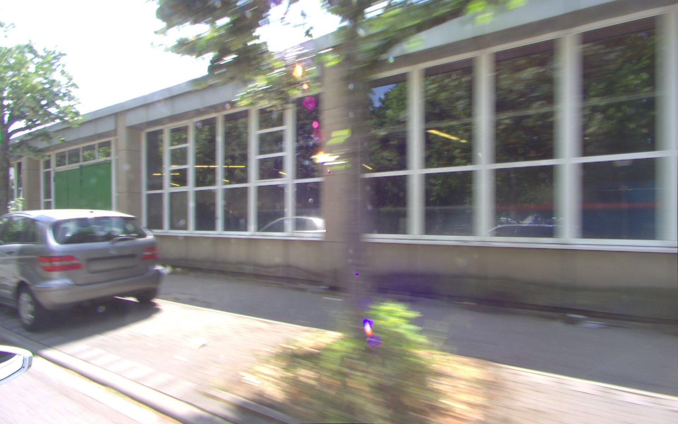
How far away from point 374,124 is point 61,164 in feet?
52.5

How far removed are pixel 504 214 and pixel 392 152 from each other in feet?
64.5

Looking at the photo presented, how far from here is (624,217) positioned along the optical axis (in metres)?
4.95

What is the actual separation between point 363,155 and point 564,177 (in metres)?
3.82

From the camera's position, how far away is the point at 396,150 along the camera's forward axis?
23635 millimetres

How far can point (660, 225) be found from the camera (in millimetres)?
5460

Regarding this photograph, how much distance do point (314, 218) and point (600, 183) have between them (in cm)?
578

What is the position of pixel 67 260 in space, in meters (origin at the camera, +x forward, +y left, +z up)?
(4.72, 3.69, -0.55)

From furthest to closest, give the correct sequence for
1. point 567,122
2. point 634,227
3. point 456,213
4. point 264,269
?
point 264,269 > point 456,213 > point 634,227 > point 567,122

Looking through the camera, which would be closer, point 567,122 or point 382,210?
point 567,122

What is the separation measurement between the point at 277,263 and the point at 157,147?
6.72 m

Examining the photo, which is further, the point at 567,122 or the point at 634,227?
the point at 634,227

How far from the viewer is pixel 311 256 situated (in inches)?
290

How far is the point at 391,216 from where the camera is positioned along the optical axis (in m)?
7.73

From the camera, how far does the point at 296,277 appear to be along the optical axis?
300 inches

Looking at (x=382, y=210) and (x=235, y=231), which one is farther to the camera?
(x=235, y=231)

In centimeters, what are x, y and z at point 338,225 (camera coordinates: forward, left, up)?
(663, 3, -13)

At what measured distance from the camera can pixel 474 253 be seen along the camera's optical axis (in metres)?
5.68

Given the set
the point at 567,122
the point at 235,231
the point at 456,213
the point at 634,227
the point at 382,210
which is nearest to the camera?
the point at 567,122

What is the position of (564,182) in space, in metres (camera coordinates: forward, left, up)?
(5.19, -3.37, 0.52)

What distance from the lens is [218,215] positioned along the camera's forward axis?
34.9ft

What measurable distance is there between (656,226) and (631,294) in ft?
5.22

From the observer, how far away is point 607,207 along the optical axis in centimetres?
511
